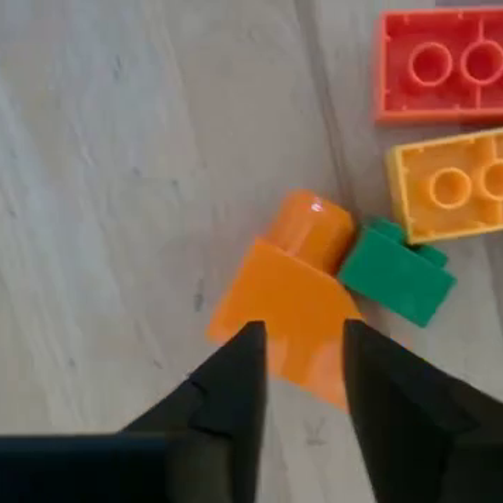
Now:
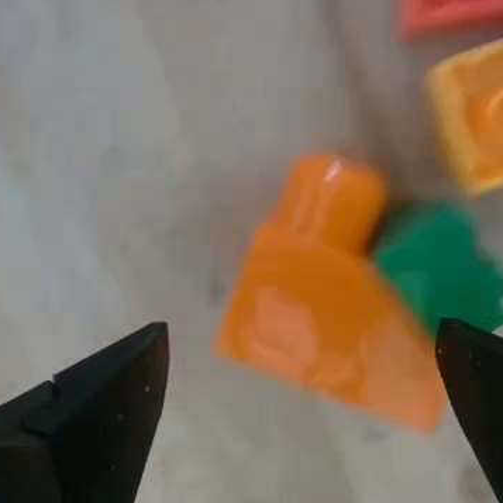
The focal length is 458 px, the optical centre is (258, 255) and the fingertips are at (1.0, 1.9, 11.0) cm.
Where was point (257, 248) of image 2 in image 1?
[249, 258]
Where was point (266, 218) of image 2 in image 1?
[256, 241]
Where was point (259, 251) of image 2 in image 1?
[251, 260]
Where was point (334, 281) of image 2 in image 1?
[306, 289]
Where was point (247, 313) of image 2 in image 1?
[238, 310]
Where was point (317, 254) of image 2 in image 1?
[295, 266]
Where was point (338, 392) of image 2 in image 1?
[299, 378]
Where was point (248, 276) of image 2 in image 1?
[241, 280]
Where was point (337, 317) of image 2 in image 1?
[305, 318]
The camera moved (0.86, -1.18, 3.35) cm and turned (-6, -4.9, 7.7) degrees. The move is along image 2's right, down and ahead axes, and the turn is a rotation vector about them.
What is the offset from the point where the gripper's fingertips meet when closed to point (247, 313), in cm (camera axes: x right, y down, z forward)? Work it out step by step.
In image 1: (238, 310)
Lens distortion: small
With the camera's turn undone = (238, 310) rotated by (6, 4.9, -7.7) degrees = (281, 261)
Disparity in y = 261 − 313 = -52 px
Pixels from centre = 261 − 255 = 6 px
Depth = (focal length × move down − pixels from centre × move ahead) ÷ disparity = (458 × (-1.18) − 6 × 3.35) ÷ (-52) = (-540.44 − 20.1) ÷ (-52) = -560.54 ÷ (-52) = 10.8 cm
Right of the camera = (x − centre x) × depth ÷ focal length = (247 − 258) × 10.8 ÷ 458 = -0.3 cm
Down from the camera = (y − centre y) × depth ÷ focal length = (313 − 255) × 10.8 ÷ 458 = 1.4 cm
From the fingertips = (right, down, depth) − fingertips = (-0.3, 1.4, 10.8) − (1.0, 1.9, 11.0) = (-1.3, -0.5, -0.2) cm
Is that point where the fingertips would close? yes
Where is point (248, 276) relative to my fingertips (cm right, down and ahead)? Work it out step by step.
In image 1: (241, 280)
Lens distortion: small
With the camera's turn undone = (241, 280) rotated by (6, 4.9, -7.7) degrees = (280, 232)
Disparity in y = 232 − 276 = -44 px
Pixels from centre = 232 − 255 = -23 px
Depth = (focal length × move down − pixels from centre × move ahead) ÷ disparity = (458 × (-1.18) − (-23) × 3.35) ÷ (-44) = (-540.44 − (-77.05)) ÷ (-44) = -463.39 ÷ (-44) = 10.5 cm
Right of the camera = (x − centre x) × depth ÷ focal length = (248 − 258) × 10.5 ÷ 458 = -0.2 cm
Down from the camera = (y − centre y) × depth ÷ focal length = (276 − 255) × 10.5 ÷ 458 = 0.5 cm
From the fingertips = (right, down, depth) − fingertips = (-0.2, 0.5, 10.5) − (1.0, 1.9, 11.0) = (-1.2, -1.4, -0.5) cm
Is that point where the fingertips would close? maybe
